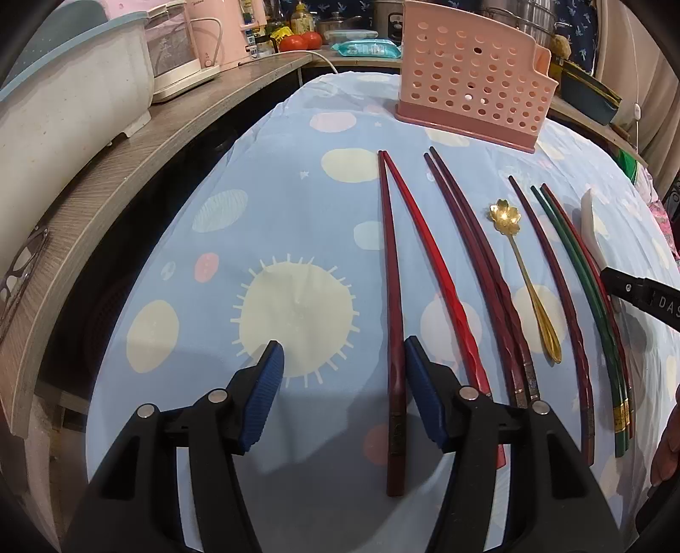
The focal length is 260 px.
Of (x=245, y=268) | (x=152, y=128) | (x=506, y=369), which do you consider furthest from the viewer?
(x=152, y=128)

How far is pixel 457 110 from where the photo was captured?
0.727ft

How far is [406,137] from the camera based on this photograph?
0.741 ft

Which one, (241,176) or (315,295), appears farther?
(241,176)

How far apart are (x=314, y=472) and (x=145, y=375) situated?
107mm

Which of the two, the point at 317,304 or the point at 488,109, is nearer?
the point at 317,304

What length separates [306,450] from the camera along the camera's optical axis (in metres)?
0.094

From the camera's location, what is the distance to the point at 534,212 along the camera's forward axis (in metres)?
0.170

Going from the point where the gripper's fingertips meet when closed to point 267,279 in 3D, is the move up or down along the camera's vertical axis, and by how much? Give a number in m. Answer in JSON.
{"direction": "up", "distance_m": 0.033}

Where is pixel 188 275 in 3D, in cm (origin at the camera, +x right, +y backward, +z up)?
(-9.7, -14.7, 0.0)

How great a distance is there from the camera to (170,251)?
0.160 meters

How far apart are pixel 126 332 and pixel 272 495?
0.438ft

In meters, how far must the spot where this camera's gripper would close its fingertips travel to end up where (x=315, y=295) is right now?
0.028

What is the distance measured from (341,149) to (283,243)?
11.5 cm

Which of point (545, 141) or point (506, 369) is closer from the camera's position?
point (506, 369)

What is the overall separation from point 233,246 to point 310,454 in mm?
128

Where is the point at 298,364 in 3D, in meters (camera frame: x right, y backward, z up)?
(-0.020, -0.116, -0.041)

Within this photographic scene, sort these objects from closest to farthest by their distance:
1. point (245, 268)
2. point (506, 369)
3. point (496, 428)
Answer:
1. point (496, 428)
2. point (506, 369)
3. point (245, 268)

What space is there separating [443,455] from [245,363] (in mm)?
103

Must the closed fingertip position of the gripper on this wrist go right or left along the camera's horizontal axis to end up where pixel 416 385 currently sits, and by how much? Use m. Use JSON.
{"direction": "right", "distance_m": 0.030}

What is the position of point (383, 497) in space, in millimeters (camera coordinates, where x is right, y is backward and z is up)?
(18, -81, -95)

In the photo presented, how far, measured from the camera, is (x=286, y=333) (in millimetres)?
125

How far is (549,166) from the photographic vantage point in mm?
214

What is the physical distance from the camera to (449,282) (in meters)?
0.136

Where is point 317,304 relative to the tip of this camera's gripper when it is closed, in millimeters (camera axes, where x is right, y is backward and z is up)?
(-12, -3, 20)

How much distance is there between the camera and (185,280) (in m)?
0.145
